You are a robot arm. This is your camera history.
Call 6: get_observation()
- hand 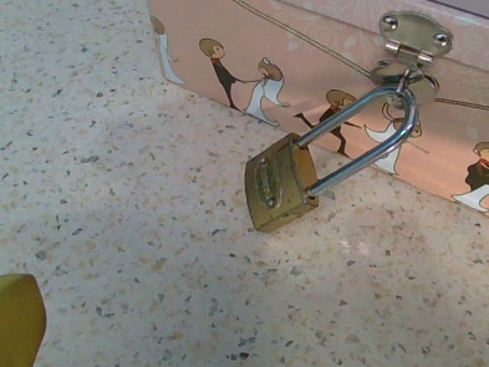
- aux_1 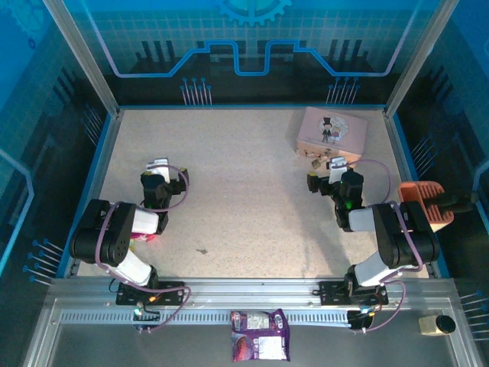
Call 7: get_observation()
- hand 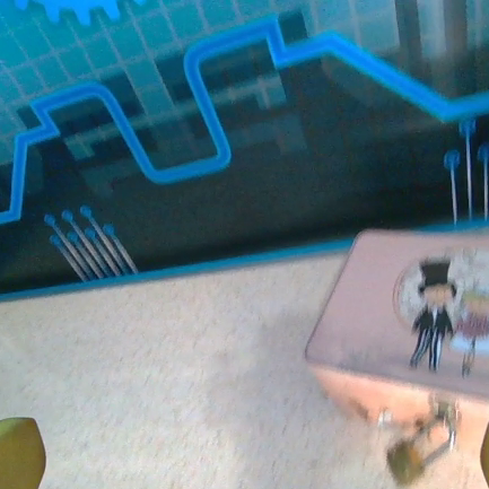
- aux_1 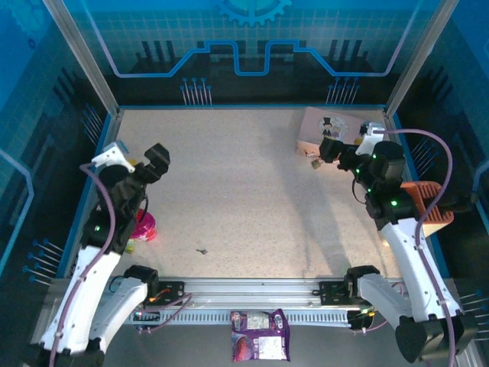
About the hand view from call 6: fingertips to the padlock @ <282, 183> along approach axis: 7.9 cm
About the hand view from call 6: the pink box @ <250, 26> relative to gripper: Left: 1.2 cm, up: 2.2 cm, forward: 11.0 cm
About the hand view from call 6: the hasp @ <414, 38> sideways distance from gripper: Right: 4.0 cm
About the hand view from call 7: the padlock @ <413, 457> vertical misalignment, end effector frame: Down: 22.2 cm
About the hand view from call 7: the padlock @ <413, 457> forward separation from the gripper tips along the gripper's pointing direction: 19.0 cm
